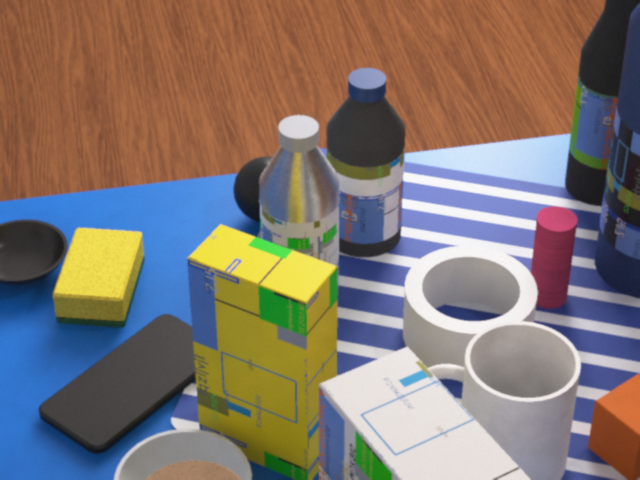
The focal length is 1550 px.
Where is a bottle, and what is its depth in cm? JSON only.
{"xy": [368, 166], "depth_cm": 124.1}
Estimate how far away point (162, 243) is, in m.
1.319
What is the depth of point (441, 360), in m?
1.186
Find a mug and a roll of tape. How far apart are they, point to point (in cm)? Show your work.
Mug: pixel (521, 374), depth ≈ 112.5 cm
Roll of tape: pixel (462, 284), depth ≈ 124.7 cm
Difference across the image ≈ 6.9 cm
Depth difference = 124.7 − 112.5 = 12.2 cm
Straight-line distance = √(difference across the image² + depth difference²) = √(6.9² + 12.2²) = 14.0 cm
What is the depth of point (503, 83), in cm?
305.1
